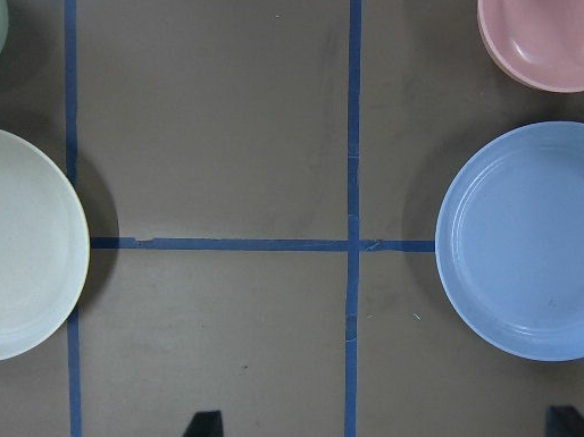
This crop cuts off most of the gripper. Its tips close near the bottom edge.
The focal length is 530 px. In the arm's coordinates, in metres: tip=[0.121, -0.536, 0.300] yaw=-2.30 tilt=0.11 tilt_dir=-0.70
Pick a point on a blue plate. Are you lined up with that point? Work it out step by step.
Blue plate: pixel (556, 240)
Where the gripper would land: (358, 294)
Error right in the picture ~ 0.173 m
Error up in the picture ~ 0.043 m
Picture right, in the arm's axes = (cos(yaw), sin(yaw)) = (cos(-2.30), sin(-2.30)) = (-0.666, -0.746)
Picture up, in the arm's axes = (-sin(yaw), cos(yaw)) = (0.746, -0.666)
Move = error right * picture right + error up * picture up = 0.173 * (-0.666, -0.746) + 0.043 * (0.746, -0.666) = (-0.083, -0.158) m
Goal = tip + move = (0.121, -0.536) + (-0.083, -0.158) = (0.038, -0.694) m
Distance to move = sqrt((-0.083)**2 + (-0.158)**2) = 0.178 m
Lined up (within 0.02 m)? 0.178 >= 0.02, so no
